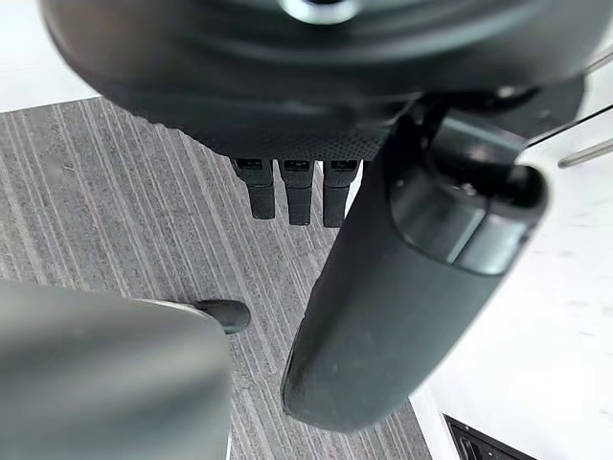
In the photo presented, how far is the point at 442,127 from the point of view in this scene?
4.2 centimetres

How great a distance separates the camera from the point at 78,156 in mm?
545

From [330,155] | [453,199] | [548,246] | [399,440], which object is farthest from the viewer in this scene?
[399,440]

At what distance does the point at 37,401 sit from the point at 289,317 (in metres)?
0.494

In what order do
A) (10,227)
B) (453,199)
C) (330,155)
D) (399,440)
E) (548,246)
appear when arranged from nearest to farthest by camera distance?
1. (453,199)
2. (330,155)
3. (548,246)
4. (10,227)
5. (399,440)

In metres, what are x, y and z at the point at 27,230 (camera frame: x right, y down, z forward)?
(-0.521, -0.025, 0.500)

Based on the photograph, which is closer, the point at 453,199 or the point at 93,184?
the point at 453,199

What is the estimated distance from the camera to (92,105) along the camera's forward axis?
56.6 centimetres

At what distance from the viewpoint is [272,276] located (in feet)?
2.046

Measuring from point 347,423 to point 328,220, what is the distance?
128mm

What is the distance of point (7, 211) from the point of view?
1.620 feet

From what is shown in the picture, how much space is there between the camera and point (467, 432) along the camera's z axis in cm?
54.5

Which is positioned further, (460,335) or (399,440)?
(399,440)

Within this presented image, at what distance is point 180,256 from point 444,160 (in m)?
0.609

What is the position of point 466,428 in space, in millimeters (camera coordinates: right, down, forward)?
(281, 353, 546)

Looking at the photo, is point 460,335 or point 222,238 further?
point 222,238

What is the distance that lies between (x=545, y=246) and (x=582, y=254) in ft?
0.109

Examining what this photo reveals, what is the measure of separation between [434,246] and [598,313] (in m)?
0.365

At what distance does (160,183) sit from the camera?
0.584 meters

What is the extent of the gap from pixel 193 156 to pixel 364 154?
621mm

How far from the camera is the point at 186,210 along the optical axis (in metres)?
0.591

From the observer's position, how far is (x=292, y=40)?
1.50 inches

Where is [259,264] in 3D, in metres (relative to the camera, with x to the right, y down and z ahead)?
(-0.132, 0.044, 0.618)
